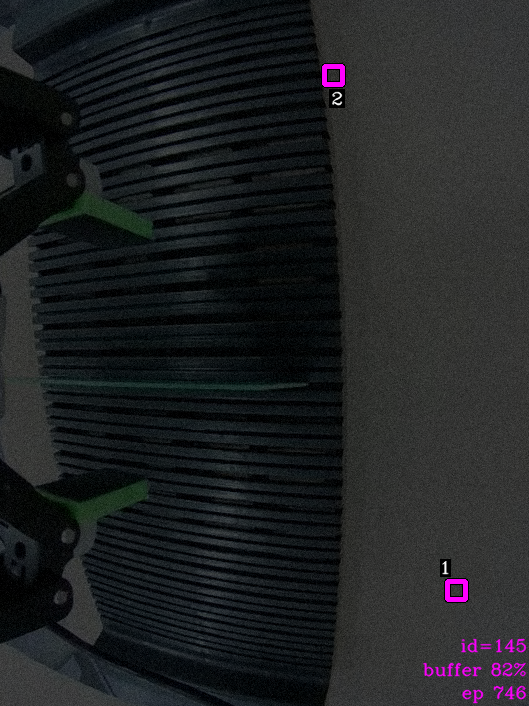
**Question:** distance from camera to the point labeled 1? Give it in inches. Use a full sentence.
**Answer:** The point labeled 1 lies at roughly 8.1 inches from the camera.

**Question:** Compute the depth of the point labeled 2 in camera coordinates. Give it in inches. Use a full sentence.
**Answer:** In this image, the depth of the point labeled 2 is roughly 7.0 inches.

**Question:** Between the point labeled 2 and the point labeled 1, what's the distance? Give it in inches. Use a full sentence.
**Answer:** A straight line from the point labeled 2 to the point labeled 1 would be 11.7 inches long.

